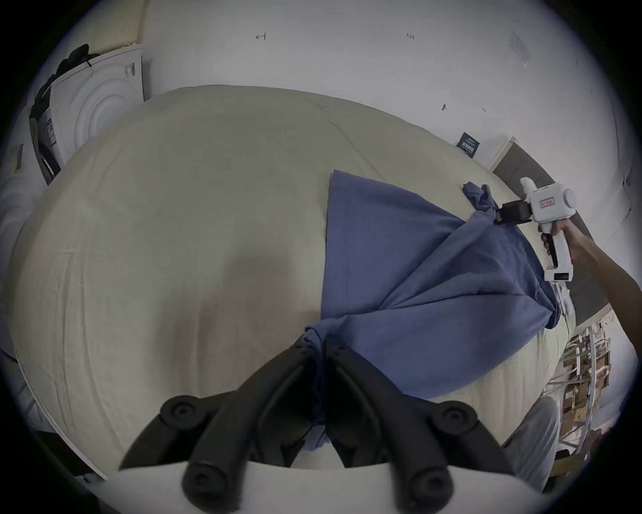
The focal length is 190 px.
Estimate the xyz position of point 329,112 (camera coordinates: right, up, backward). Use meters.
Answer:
(0.023, 0.415, -0.439)

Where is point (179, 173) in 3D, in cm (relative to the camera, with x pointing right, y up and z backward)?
(-18.1, 10.8, -18.2)

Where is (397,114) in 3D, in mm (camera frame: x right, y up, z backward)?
(391, 743, -751)

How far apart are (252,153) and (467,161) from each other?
943 millimetres

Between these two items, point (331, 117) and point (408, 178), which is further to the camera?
point (331, 117)

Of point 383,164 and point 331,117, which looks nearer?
point 383,164

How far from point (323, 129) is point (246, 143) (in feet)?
0.56

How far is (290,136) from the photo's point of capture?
0.28 m

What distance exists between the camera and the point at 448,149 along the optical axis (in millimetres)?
643

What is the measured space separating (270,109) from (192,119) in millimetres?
189

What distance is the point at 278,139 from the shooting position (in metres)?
0.27

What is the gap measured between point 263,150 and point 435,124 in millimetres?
1072

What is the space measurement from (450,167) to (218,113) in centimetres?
63.1

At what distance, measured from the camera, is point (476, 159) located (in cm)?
89.9

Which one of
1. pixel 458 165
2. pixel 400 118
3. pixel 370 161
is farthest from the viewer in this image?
pixel 400 118

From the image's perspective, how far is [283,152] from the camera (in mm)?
246

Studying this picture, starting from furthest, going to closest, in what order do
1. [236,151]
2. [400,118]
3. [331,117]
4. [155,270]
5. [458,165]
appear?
1. [400,118]
2. [458,165]
3. [331,117]
4. [236,151]
5. [155,270]

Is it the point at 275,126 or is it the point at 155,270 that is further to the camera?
the point at 275,126

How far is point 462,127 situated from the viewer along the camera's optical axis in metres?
0.74

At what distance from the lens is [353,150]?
29.8 cm

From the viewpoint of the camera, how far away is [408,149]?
1.310ft

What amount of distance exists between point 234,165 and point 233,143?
69 mm

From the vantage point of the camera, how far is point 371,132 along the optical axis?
404mm
